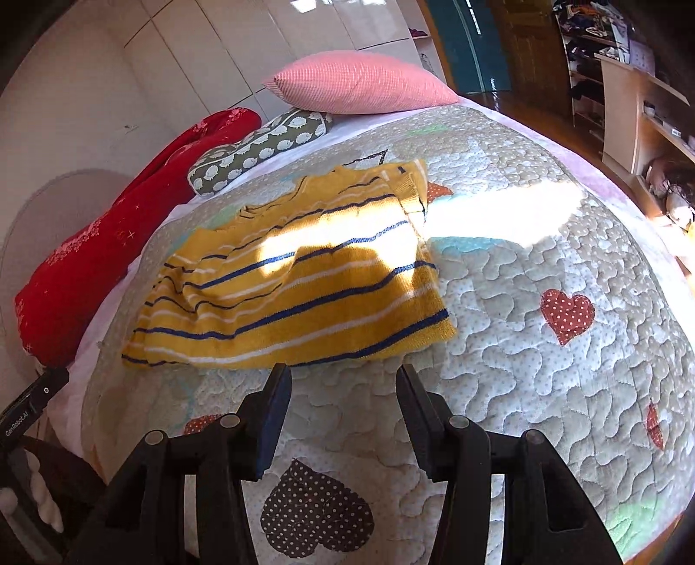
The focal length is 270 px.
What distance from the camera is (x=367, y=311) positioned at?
0.18 m

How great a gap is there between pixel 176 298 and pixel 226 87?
2.17 metres

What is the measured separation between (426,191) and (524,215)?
0.353 feet

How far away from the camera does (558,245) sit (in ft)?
0.54

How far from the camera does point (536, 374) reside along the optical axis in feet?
0.41

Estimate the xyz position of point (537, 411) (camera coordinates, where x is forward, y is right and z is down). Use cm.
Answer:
(11.3, 11.2, 6.4)

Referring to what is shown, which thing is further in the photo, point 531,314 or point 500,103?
point 500,103

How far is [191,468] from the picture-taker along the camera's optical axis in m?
0.06

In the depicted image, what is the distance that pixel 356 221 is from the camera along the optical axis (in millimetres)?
210

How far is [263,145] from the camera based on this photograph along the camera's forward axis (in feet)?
1.88

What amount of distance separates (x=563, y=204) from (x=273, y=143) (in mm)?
630

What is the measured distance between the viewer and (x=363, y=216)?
8.31 inches

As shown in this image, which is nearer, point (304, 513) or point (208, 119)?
point (304, 513)

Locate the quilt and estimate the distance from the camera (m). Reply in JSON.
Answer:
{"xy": [543, 370], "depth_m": 0.125}

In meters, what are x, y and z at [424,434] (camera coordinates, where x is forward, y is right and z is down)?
(0.075, 0.026, 0.043)

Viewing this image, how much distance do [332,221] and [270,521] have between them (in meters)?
0.23

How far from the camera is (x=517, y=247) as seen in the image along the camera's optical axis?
18.3 cm

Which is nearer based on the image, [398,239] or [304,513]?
[304,513]
